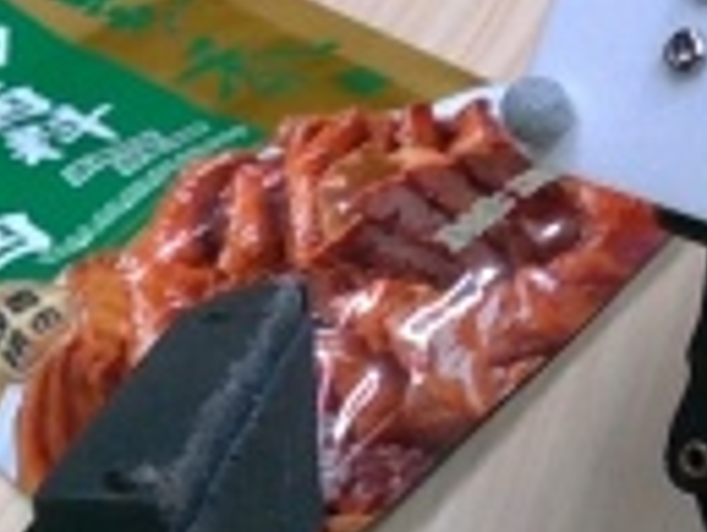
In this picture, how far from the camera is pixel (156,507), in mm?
70 mm.
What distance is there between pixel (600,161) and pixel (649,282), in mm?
175 mm.
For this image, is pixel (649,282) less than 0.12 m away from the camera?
No.
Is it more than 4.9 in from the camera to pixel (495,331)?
Yes.
